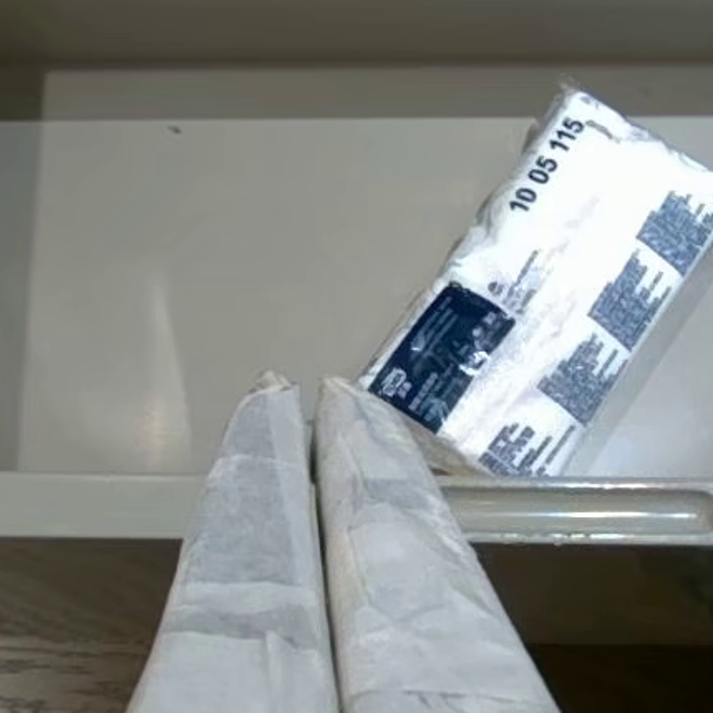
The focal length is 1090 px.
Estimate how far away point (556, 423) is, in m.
0.47
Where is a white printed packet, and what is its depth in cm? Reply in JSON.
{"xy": [508, 352], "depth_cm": 47.7}
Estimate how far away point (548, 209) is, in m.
0.50
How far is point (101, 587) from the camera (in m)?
0.38
